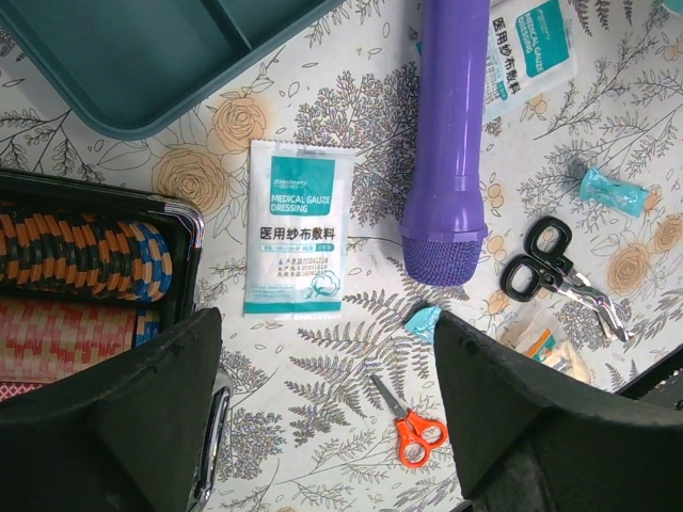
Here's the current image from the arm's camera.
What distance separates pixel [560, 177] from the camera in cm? Around 31.1 cm
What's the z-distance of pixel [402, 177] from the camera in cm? Around 27.6 cm
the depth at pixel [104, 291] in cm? Around 20.8 cm
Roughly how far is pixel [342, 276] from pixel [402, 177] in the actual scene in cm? Around 7.0 cm
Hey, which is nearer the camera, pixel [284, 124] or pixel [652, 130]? Pixel [284, 124]
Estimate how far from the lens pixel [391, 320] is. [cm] Around 30.4 cm
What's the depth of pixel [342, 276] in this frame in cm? Around 28.0 cm
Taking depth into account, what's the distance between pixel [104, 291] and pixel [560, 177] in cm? Around 28.5 cm
